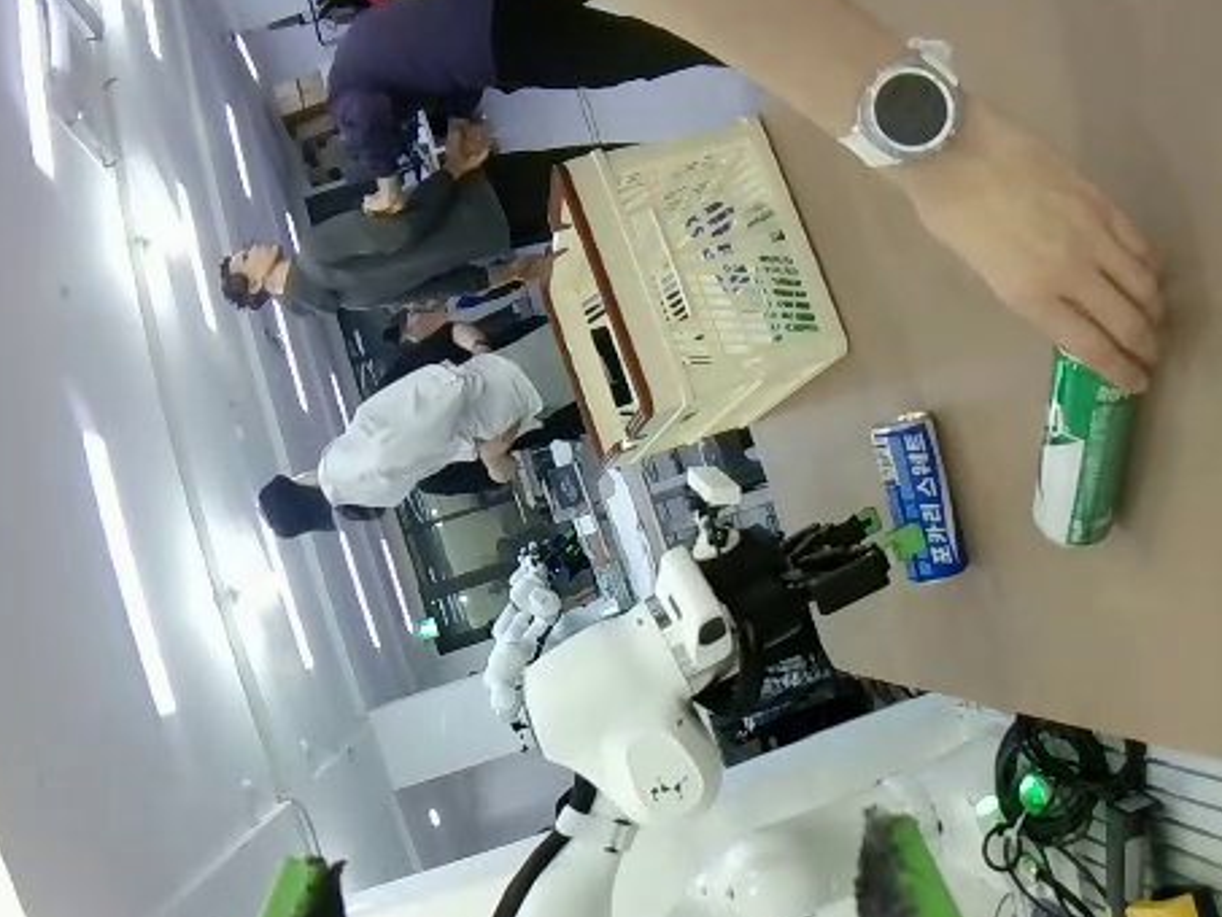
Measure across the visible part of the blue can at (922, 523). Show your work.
Physical span ≈ 13.6 cm
Opposite edges: (898, 421), (936, 581)
Span in pixels = √((936 - 898)² + (581 - 421)²) = 164 px
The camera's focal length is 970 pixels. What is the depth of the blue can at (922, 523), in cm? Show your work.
Depth = focal length · physical span / span in pixels = 970 · 13.6 / 164 = 80.4 cm
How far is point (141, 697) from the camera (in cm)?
293.5
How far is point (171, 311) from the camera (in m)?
4.18
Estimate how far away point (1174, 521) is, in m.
0.50
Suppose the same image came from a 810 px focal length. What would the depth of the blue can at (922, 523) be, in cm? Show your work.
Depth = focal length · physical span / span in pixels = 810 · 13.6 / 164 = 67.2 cm
